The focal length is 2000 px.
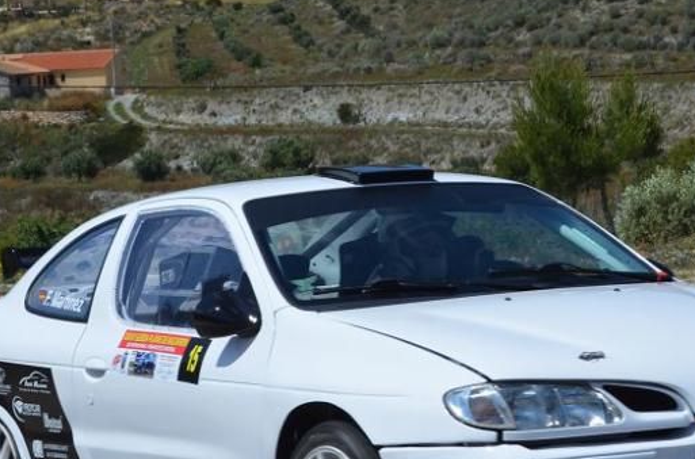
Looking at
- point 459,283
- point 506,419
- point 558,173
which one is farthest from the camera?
point 558,173

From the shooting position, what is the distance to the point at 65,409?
28.2 ft

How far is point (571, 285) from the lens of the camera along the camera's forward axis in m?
7.82

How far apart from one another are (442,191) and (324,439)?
5.28 ft

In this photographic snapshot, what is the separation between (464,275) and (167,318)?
1252mm

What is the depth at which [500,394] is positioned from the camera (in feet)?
21.5

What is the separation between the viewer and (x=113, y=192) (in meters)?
75.9

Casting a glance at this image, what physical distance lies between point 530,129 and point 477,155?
28964 millimetres

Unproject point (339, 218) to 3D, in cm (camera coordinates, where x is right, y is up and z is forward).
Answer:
(-3, 4, 802)

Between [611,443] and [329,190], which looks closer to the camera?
[611,443]

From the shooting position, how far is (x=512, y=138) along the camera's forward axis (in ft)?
242

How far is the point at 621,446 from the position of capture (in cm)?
655

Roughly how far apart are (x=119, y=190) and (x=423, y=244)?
228ft

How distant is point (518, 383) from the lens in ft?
21.6

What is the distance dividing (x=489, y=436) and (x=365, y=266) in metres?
1.42

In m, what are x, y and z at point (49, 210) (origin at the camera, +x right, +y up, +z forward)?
(-10.64, 0.67, 72.59)

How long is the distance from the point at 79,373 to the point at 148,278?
19.6 inches

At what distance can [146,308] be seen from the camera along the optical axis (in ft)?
27.4

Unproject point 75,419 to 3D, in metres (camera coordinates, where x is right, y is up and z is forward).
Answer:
(-1.15, -0.80, 8.53)

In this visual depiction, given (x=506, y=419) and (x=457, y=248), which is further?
(x=457, y=248)

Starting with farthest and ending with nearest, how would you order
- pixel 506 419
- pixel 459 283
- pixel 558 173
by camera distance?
pixel 558 173 > pixel 459 283 > pixel 506 419

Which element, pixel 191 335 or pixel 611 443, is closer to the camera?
pixel 611 443

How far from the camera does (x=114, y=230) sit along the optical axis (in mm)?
8933
